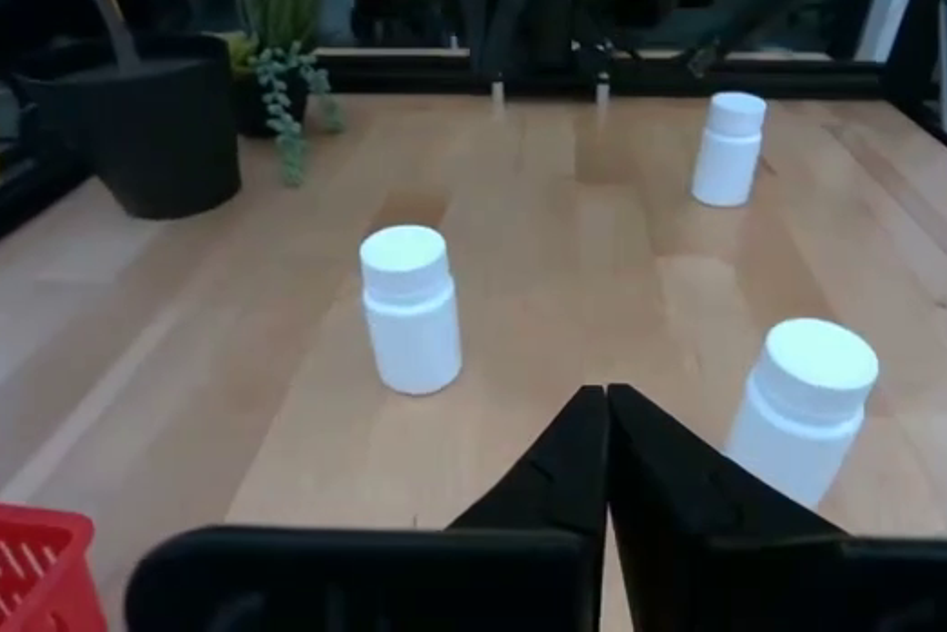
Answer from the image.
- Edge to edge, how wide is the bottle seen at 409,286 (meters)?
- 0.039 meters
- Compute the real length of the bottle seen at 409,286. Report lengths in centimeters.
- 7.7 centimeters
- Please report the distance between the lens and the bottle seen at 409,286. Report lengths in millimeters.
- 236 millimeters
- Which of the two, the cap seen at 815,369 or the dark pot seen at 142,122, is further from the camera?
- the dark pot
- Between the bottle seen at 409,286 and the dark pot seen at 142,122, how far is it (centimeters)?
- 24.0 centimeters
